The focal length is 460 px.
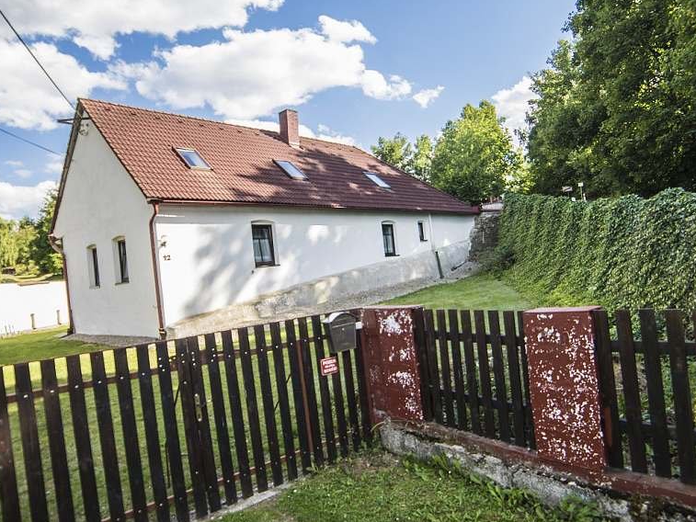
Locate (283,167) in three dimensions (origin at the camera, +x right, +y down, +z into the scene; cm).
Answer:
(-220, -336, 1723)

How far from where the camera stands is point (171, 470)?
3446mm

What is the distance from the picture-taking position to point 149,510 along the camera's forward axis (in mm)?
3423

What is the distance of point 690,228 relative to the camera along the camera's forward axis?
185 inches

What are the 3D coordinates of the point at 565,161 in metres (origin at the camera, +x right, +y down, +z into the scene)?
(10.93, -4.97, 21.91)

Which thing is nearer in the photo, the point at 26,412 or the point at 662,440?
the point at 662,440

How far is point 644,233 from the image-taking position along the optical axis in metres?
5.72

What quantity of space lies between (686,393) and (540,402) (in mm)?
886

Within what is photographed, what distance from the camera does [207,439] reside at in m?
3.57

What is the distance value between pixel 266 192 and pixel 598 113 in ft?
42.0

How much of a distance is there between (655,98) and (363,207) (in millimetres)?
10400

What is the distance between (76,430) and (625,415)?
3553 mm

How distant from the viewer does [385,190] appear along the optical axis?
64.9 ft

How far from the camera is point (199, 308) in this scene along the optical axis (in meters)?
13.3

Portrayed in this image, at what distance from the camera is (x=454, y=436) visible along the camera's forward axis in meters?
3.70

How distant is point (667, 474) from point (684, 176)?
49.9 ft

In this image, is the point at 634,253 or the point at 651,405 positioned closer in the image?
the point at 651,405

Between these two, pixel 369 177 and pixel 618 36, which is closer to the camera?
pixel 618 36

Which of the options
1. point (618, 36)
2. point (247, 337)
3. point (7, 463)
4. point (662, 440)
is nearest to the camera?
point (662, 440)

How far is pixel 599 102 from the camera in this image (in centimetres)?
1649

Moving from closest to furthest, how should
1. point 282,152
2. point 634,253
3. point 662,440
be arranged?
1. point 662,440
2. point 634,253
3. point 282,152

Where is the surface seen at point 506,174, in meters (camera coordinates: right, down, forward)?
(11.28, -6.12, 31.54)

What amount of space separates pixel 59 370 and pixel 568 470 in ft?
38.1
